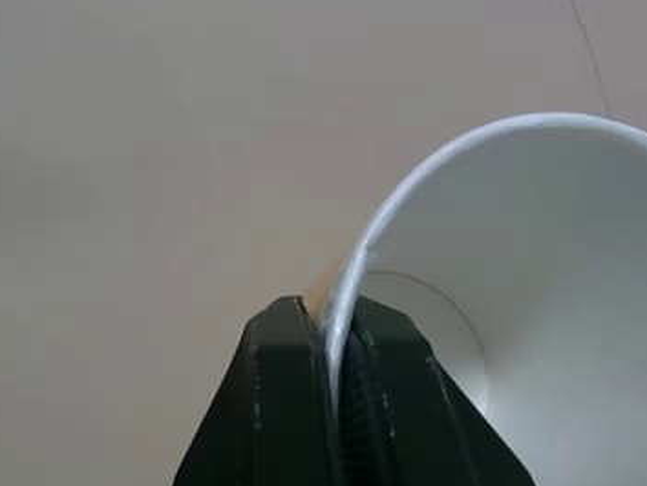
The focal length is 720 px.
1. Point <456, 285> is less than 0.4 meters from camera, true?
Yes.
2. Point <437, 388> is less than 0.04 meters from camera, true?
No.
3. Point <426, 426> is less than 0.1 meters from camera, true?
Yes.
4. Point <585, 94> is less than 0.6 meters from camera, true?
Yes.
